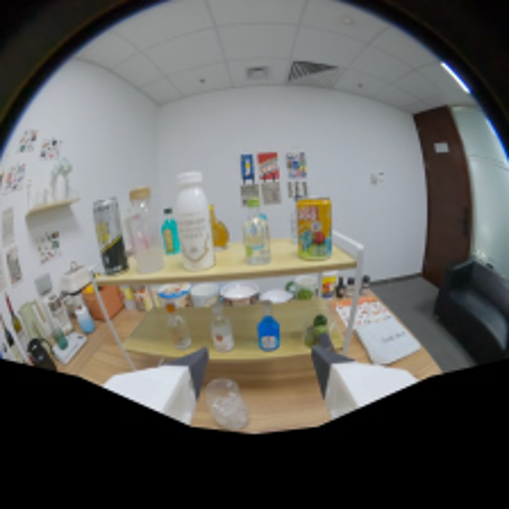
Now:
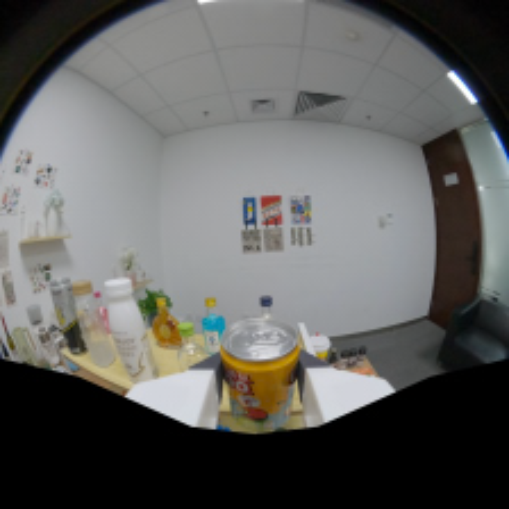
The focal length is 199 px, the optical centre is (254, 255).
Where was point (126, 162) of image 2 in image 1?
[126, 130]
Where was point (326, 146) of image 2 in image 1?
[319, 108]
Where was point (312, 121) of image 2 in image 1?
[305, 86]
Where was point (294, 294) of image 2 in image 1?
hidden
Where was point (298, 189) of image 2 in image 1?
[294, 147]
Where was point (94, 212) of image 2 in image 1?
[99, 177]
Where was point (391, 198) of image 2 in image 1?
[383, 158]
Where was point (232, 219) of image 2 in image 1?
[231, 175]
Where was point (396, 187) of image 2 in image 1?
[387, 148]
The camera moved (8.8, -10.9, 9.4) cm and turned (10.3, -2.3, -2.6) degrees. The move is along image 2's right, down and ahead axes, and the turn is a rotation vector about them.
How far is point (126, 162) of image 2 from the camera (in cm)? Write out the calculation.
Same point in image 1: (126, 130)
Lens distortion: too large to triangulate
Depth by eye ≈ 132.6 cm
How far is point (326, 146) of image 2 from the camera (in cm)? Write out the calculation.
Same point in image 1: (319, 108)
Lens distortion: too large to triangulate
Depth by eye ≈ 183.1 cm
